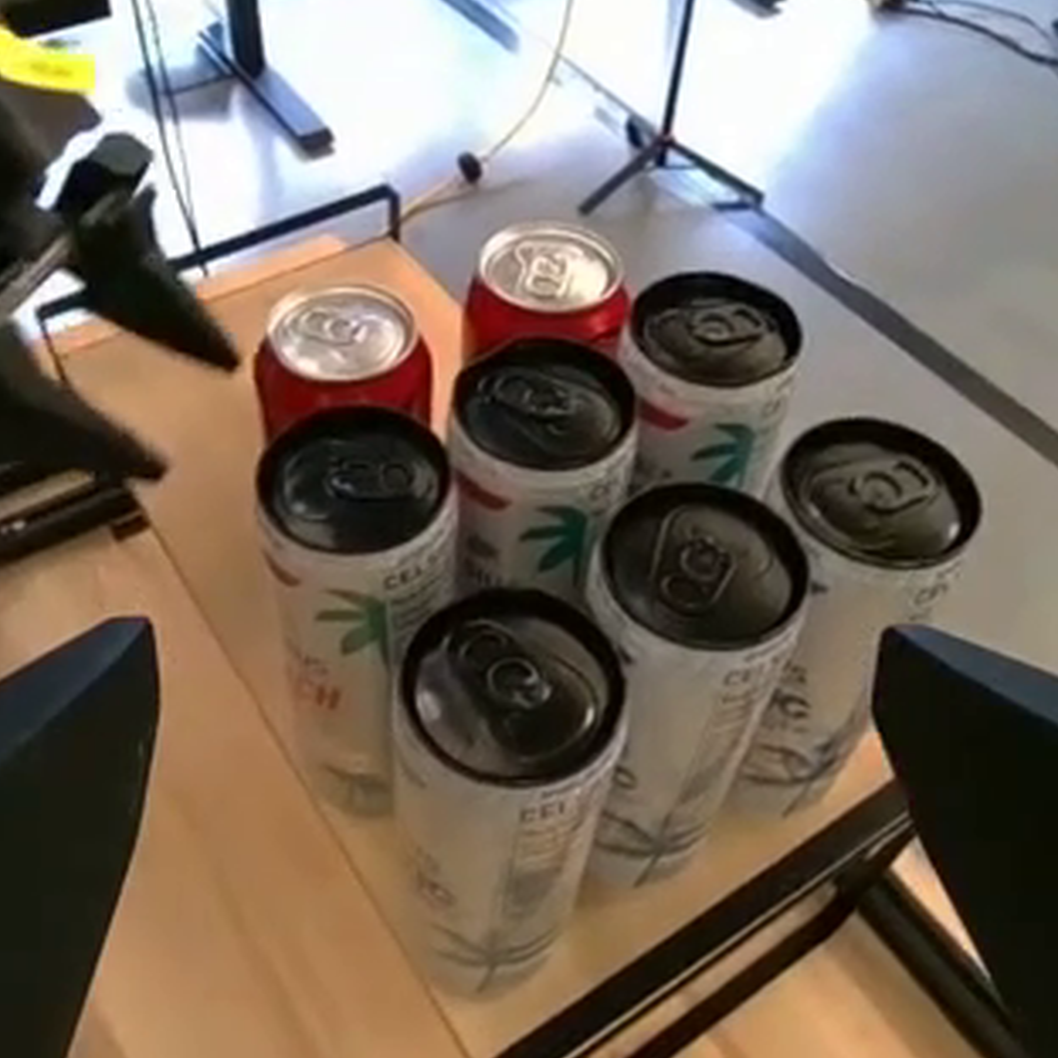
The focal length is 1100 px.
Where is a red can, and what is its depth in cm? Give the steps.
Pixel: (340, 357)
Edges: (254, 366), (430, 351)
Size in the image = sqrt((430 - 254)^2 + (366 - 351)^2) = 177 px
Physical size: about 6.2 cm
Distance from the camera = focal length * physical size / size in the image = 1100 * 6.2 / 177 = 38.5 cm
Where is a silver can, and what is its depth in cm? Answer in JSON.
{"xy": [876, 493], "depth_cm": 30.3}
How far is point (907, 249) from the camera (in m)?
2.275
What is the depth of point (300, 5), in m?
2.964
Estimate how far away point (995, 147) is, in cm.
254.4
